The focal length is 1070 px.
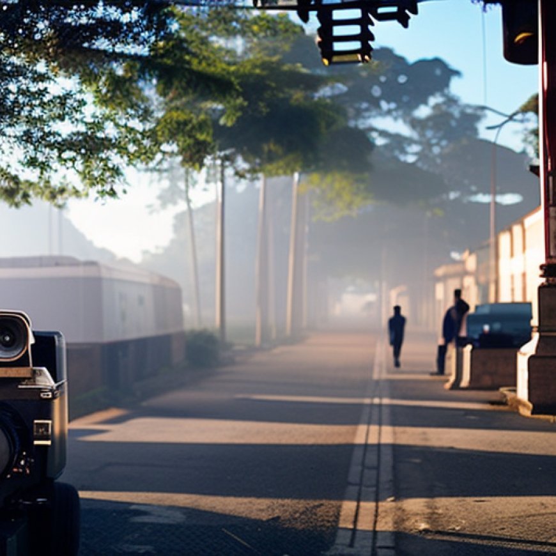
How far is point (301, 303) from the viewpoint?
72.6 metres

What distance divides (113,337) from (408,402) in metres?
7.26

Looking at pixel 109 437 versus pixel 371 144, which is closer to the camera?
pixel 109 437

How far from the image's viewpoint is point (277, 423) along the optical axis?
1590cm

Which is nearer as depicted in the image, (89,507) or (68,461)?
(89,507)

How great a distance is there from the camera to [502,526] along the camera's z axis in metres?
7.95

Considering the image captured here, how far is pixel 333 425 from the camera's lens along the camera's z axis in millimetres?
15508

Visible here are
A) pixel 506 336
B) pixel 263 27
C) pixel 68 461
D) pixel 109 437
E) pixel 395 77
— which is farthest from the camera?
pixel 395 77

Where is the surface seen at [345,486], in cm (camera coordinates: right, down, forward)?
(64, 199, 1019)

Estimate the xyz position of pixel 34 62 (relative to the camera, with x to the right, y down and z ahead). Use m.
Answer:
(-3.59, -3.18, 15.73)

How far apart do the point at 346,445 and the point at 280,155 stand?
59.7 ft

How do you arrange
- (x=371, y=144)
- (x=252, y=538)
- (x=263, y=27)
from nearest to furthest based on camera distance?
(x=252, y=538) → (x=263, y=27) → (x=371, y=144)

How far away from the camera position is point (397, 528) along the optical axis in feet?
26.7

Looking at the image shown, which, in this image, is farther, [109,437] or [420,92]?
[420,92]

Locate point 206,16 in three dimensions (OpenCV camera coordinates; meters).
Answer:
(-1.82, -6.68, 27.22)

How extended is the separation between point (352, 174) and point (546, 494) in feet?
113

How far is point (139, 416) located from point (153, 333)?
11.4 meters

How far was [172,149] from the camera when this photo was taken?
2030cm

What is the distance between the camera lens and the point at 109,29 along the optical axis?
1664cm

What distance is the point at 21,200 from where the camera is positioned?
63.2 ft

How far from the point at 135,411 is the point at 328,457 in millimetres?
7149

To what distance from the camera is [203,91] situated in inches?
794

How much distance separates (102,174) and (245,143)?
14.0 meters
